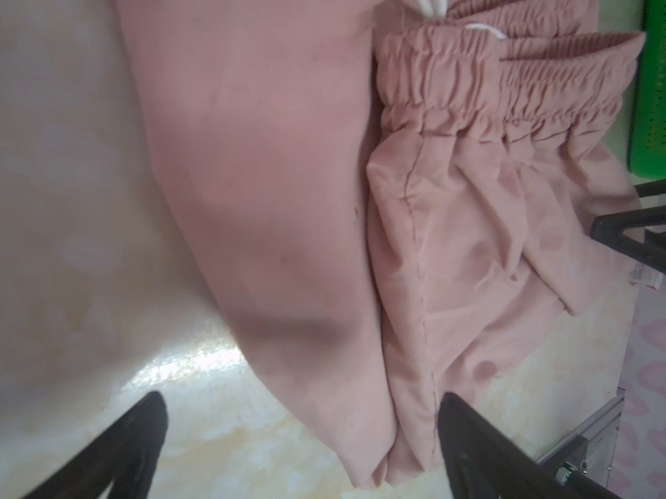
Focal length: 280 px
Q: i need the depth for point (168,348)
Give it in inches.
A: 4.3 inches
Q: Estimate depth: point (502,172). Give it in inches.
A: 5.9 inches
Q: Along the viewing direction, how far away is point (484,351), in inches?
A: 8.1 inches
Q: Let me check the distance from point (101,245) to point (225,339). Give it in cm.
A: 6.2 centimetres
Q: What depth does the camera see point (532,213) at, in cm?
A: 19.5 centimetres
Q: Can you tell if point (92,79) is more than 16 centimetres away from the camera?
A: no
